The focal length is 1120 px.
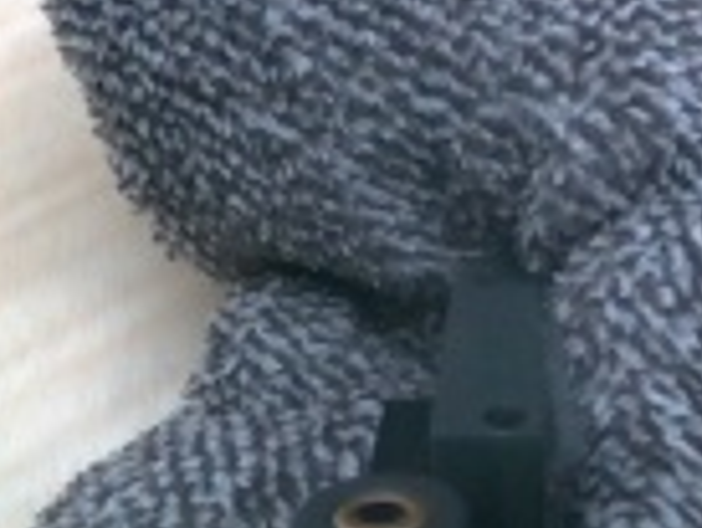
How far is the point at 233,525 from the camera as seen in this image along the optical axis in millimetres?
86

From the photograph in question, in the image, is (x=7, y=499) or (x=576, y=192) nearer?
(x=576, y=192)

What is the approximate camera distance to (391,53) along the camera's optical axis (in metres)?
0.087

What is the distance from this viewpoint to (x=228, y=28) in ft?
0.296

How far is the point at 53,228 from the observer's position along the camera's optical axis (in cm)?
13.5

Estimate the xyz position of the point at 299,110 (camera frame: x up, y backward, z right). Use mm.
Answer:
(12, -90, -4)

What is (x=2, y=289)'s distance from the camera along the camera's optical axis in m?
0.132

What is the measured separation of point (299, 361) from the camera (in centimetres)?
9.5

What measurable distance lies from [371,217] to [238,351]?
1.7 centimetres

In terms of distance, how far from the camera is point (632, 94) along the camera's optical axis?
0.082 m

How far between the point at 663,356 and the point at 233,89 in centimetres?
4.0

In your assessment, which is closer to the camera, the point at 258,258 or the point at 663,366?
the point at 663,366

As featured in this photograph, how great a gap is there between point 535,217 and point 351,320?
0.066 feet

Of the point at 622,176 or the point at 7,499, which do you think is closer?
the point at 622,176

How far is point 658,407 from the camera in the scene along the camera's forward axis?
0.075 meters

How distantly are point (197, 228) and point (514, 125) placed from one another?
30mm

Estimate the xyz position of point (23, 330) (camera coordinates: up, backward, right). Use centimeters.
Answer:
(-0.7, -12.9, -3.5)

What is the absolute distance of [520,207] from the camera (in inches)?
3.39

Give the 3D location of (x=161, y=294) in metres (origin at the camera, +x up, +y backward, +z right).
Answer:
(-0.004, -0.131, -0.021)

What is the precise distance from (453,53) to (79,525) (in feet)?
0.150

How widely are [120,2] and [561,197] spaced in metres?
0.038
